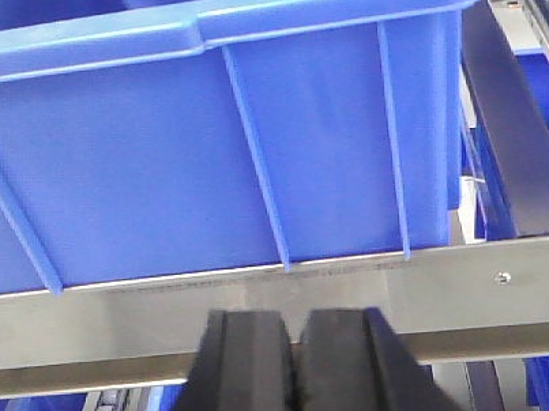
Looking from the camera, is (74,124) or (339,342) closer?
(339,342)

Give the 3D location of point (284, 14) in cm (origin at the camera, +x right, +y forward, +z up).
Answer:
(0.4, 26.6, 7.7)

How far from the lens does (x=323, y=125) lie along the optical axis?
31.1 cm

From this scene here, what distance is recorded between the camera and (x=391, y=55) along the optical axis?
0.283 metres

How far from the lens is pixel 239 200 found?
1.131ft

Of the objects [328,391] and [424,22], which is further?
[424,22]

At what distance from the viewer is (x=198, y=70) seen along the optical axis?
11.46 inches

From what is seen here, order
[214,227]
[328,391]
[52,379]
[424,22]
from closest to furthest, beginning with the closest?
[328,391] < [424,22] < [214,227] < [52,379]

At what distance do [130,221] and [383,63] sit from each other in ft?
0.517

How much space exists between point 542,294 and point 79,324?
26.3cm

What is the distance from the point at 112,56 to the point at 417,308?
0.706 ft

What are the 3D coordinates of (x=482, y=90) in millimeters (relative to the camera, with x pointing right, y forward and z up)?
(147, 469, 81)

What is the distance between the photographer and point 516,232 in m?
0.360

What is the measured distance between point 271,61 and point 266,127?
0.037m

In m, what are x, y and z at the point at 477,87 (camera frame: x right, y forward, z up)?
(0.144, 0.473, 0.084)

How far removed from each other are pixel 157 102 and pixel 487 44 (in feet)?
1.025

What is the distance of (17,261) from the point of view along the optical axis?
382 mm

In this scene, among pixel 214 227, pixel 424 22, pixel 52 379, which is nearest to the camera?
pixel 424 22

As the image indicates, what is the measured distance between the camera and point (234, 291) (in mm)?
384

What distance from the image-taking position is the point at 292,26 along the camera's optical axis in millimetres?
270

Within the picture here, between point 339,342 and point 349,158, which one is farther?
point 349,158

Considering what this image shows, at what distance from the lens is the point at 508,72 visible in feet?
1.582

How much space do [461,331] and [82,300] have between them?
0.222 m
